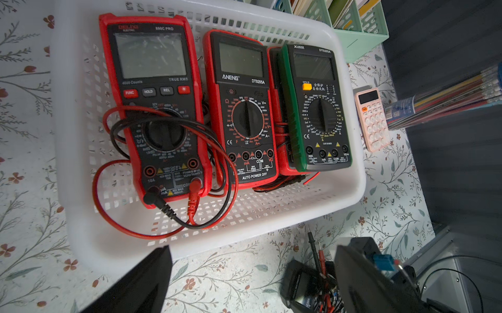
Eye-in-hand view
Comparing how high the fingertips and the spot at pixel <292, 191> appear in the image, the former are lower.
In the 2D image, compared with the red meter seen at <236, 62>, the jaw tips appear lower.
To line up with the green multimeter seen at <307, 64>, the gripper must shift right.
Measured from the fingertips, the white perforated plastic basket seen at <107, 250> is 13.8 centimetres away.
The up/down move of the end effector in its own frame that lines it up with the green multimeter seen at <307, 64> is 8.4 centimetres up.
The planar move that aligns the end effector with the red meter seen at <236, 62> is 1.8 centimetres to the left and 8.7 centimetres up.
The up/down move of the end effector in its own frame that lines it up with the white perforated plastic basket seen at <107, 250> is 4.8 centimetres down.
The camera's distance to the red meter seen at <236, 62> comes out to 22.2 centimetres.
